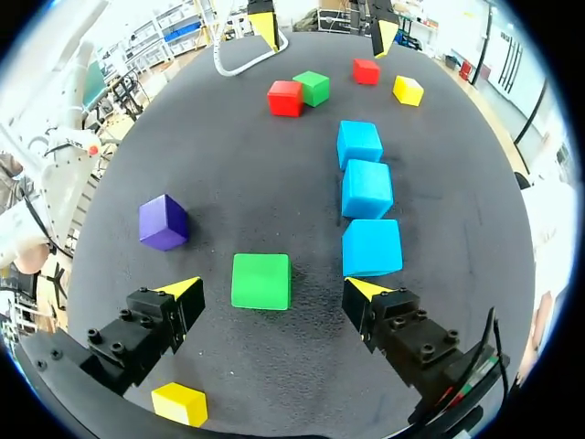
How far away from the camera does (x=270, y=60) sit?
26.8cm

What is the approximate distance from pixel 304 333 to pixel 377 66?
1.040 ft

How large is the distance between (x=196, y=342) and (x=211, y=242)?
3.10 inches

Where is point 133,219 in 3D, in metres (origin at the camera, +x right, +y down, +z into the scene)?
(-0.151, 0.008, 0.159)

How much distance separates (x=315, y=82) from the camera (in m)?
0.170

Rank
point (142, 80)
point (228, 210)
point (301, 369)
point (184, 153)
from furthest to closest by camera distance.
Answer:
1. point (142, 80)
2. point (184, 153)
3. point (228, 210)
4. point (301, 369)

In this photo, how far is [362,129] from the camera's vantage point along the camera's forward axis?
132 millimetres

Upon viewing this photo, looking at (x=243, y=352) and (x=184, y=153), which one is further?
(x=184, y=153)

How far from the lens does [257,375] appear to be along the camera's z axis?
9.5 cm

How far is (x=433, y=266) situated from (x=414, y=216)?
0.044 metres

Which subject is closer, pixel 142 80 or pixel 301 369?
pixel 301 369

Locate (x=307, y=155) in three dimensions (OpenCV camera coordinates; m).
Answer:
(0.024, -0.049, 0.162)

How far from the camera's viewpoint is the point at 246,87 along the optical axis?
0.229m

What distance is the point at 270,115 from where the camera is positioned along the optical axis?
0.192m

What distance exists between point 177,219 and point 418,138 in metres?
0.247

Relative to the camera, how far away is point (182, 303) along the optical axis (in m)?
0.073

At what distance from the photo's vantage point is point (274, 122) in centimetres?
18.6

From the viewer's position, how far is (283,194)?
14.9cm

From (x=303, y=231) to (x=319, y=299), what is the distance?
0.158 ft

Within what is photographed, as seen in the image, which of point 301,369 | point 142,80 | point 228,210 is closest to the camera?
point 301,369

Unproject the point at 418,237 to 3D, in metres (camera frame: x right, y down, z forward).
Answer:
(0.107, 0.019, 0.121)

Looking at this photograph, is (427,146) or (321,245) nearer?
(321,245)

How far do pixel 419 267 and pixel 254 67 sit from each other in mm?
358
